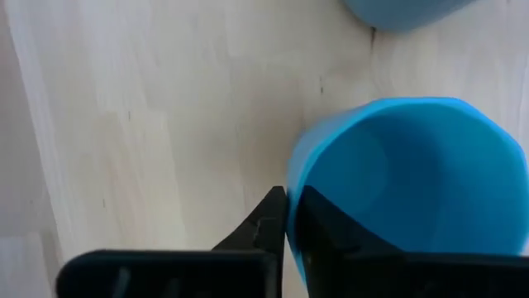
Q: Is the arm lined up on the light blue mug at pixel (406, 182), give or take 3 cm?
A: No.
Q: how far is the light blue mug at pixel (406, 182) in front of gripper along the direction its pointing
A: Approximately 4.5 cm.
